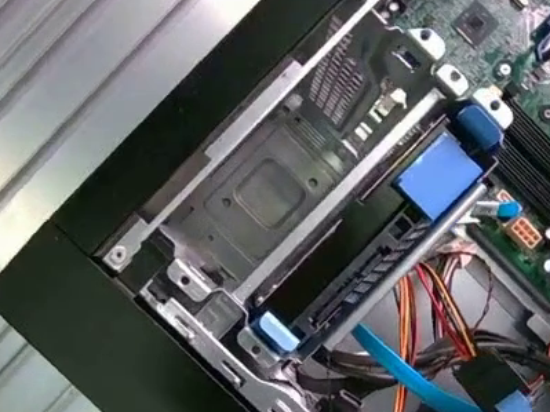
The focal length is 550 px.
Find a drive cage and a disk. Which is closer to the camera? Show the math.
Drive cage: pixel (255, 200), depth: about 35.1 cm
Disk: pixel (357, 292), depth: about 20.9 cm
Depths: 20.9 < 35.1
Closer to the camera: disk
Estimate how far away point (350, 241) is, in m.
0.204
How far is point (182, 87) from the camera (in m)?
0.179
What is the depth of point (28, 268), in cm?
18.1
